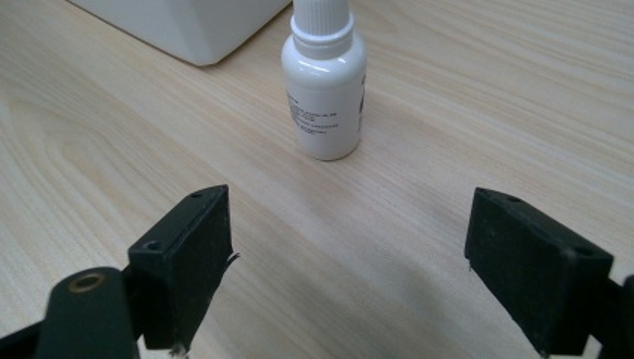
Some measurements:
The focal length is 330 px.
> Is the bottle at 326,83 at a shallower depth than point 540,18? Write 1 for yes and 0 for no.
1
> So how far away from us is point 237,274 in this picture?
About 12.8cm from the camera.
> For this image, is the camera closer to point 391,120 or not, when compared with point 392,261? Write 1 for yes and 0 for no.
0
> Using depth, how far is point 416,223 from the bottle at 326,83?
Around 6.8cm, point to point.
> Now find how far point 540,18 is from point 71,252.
It comes to 27.5cm.
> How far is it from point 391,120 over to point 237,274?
Somewhere around 10.1cm.
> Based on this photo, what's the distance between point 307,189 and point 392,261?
Estimated: 4.7cm.
